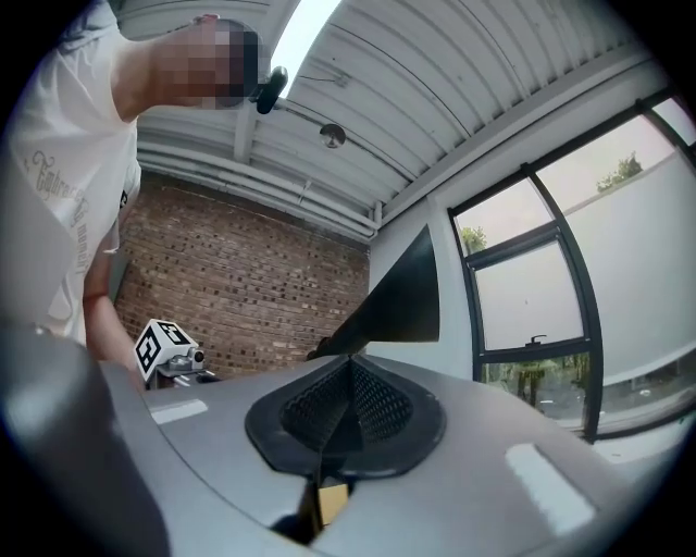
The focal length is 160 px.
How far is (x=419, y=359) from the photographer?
1244 mm

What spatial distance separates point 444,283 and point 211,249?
2139 millimetres

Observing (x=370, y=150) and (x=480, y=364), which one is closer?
(x=480, y=364)

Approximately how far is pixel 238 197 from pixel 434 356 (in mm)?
2498

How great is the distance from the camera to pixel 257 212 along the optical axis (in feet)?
5.365

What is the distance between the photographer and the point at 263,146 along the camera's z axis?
1357 millimetres

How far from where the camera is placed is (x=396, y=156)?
1445 mm

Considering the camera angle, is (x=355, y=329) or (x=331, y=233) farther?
(x=331, y=233)

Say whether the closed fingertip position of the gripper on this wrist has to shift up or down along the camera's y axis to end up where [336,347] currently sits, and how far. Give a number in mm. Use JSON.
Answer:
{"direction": "down", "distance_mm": 44}

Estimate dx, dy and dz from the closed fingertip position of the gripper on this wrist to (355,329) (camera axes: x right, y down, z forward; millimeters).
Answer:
(13, 16, 97)

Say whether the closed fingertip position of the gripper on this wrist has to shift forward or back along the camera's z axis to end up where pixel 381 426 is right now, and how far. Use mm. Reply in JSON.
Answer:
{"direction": "back", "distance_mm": 41}

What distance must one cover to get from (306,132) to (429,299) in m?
1.863

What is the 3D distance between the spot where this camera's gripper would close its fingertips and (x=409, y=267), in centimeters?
10.6

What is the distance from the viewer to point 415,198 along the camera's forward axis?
168.6 cm

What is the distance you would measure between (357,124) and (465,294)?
5.956ft

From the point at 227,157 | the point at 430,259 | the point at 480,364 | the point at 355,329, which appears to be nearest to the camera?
the point at 430,259

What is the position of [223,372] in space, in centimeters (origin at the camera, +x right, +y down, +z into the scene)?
(-109.4, 84.0, 108.2)

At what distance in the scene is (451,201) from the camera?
5.027 feet

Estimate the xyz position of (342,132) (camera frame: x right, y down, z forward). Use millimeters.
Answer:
(-60, -1021, 951)

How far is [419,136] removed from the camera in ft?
3.979

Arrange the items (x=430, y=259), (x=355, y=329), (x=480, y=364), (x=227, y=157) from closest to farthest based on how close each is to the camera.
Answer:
(x=430, y=259)
(x=355, y=329)
(x=480, y=364)
(x=227, y=157)

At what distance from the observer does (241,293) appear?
136.2 centimetres

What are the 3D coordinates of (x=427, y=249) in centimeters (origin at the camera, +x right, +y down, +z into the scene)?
(7.7, -2.6, 15.4)

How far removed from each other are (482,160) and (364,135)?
112.2 cm

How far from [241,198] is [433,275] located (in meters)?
2.127

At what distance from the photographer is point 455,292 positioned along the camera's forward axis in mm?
1161
